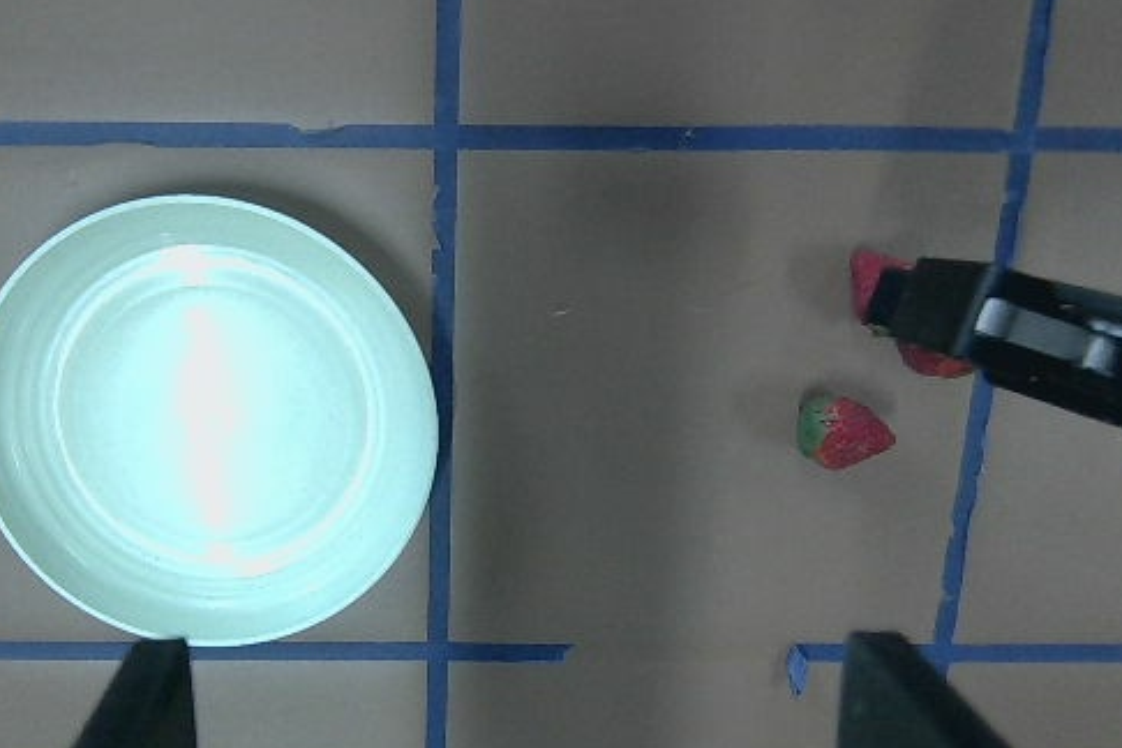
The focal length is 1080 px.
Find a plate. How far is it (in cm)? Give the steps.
Location: (204, 419)
Edge pixels: (200, 197), (200, 642)
Size in pixels = 642 − 197 = 445 px
Actual size ≈ 19.6 cm
Distance from the camera = focal length × actual size ÷ size in pixels = 1080 × 19.6 ÷ 445 = 47.6 cm
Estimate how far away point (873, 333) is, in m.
0.464
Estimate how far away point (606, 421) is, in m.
0.477
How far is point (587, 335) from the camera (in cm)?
46.6
